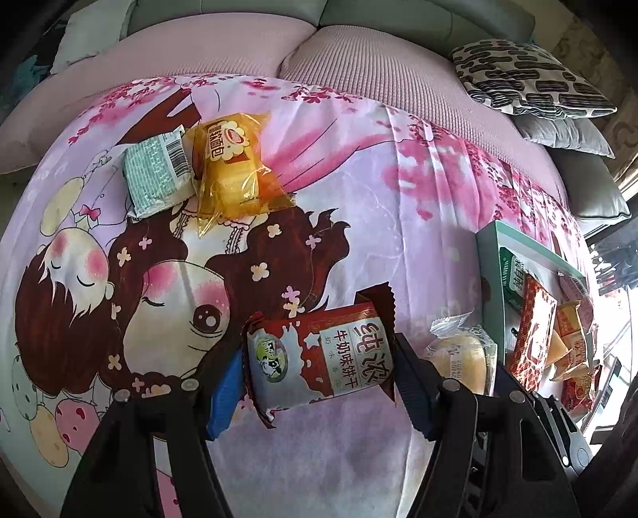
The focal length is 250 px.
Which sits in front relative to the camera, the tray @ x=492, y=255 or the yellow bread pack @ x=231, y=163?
The yellow bread pack

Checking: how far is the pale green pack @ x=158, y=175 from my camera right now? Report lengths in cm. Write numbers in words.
Fourteen centimetres

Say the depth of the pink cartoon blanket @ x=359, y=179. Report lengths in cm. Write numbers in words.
Twenty centimetres

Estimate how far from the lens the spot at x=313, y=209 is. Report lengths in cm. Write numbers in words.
Eighteen centimetres

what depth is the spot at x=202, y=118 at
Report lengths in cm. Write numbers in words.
Nineteen centimetres

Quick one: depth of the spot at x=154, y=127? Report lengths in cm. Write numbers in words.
Seventeen centimetres

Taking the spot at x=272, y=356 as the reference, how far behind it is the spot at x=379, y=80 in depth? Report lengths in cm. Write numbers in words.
Nineteen centimetres

